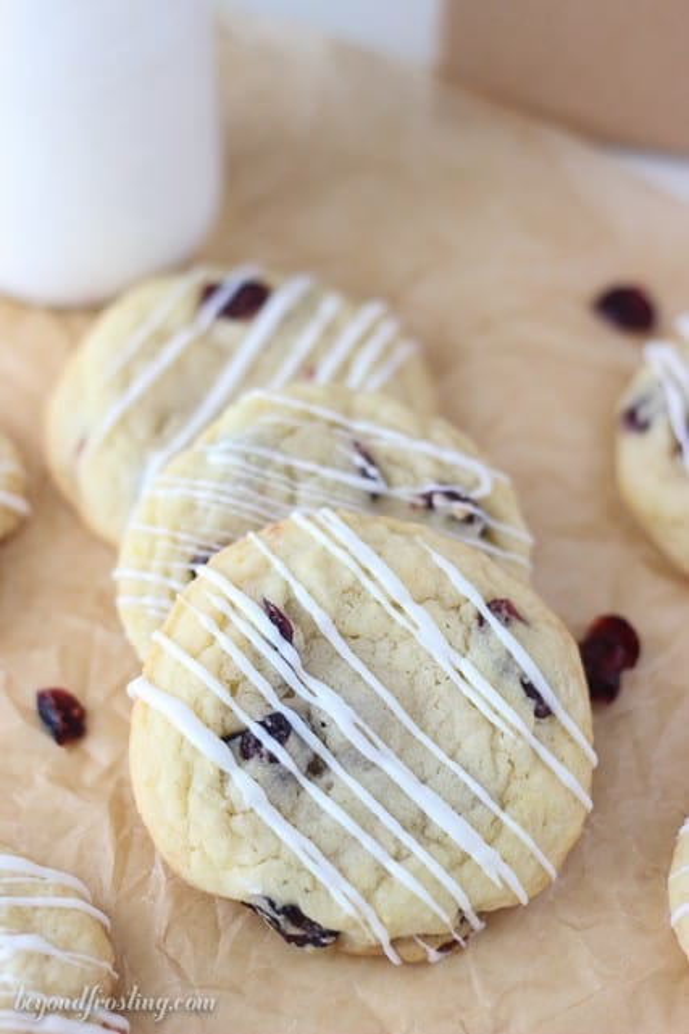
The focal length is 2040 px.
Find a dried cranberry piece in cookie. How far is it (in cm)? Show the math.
Location: (292, 925)
Edges: (244, 902), (333, 942)
Size in the image = sqrt((333 - 244)**2 + (942 - 902)**2) = 98 px
Real size ~ 1.5 cm
Depth = focal length * real size / size in the image = 2040 * 1.5 / 98 = 31.2 cm
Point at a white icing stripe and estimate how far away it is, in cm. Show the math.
Location: (394, 702)
Edges: (252, 534), (552, 876)
Size in the image = sqrt((552 - 252)**2 + (876 - 534)**2) = 455 px
Real size ~ 7.4 cm
Depth = focal length * real size / size in the image = 2040 * 7.4 / 455 = 33.2 cm
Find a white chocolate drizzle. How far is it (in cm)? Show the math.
Location: (352, 728)
Edges: (200, 567), (523, 902)
Size in the image = sqrt((523 - 200)**2 + (902 - 567)**2) = 465 px
Real size ~ 7.4 cm
Depth = focal length * real size / size in the image = 2040 * 7.4 / 465 = 32.5 cm
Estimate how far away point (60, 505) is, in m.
0.398
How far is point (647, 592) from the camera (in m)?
0.384
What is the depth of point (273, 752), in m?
0.323
